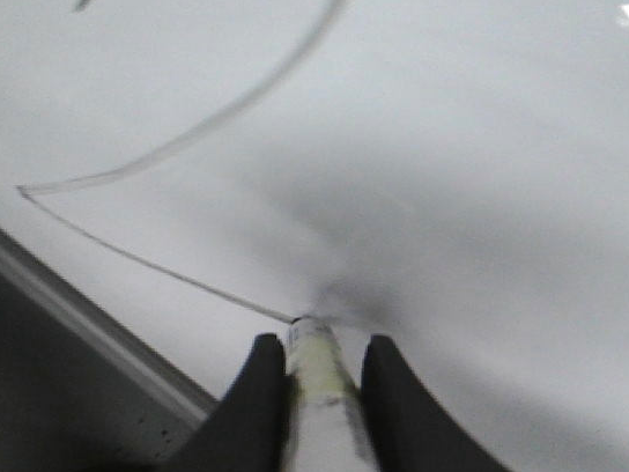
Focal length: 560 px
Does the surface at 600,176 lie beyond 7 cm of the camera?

Yes

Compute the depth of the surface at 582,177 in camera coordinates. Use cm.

11.7 cm

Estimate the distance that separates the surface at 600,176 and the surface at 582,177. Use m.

0.003 m

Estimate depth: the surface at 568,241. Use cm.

12.5 cm

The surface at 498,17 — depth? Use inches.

4.4 in

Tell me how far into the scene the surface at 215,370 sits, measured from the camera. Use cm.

20.5 cm

